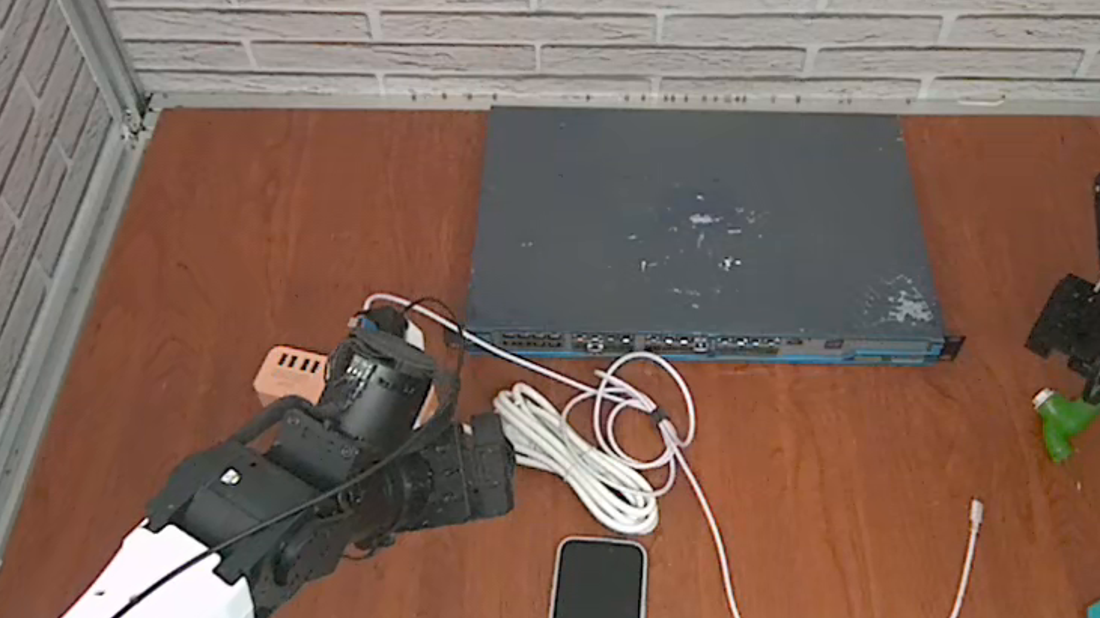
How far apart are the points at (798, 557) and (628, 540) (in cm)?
14.4
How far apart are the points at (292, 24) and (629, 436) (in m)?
0.582
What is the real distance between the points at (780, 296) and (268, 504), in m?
0.588
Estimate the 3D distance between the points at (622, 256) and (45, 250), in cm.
58.0
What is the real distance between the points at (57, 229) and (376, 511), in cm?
67.6
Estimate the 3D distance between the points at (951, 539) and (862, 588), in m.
0.091
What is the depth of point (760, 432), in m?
0.986
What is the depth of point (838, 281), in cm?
103.2
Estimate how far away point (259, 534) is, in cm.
53.0
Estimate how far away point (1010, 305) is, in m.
1.066
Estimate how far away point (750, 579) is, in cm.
89.8
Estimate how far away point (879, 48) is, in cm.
121.3
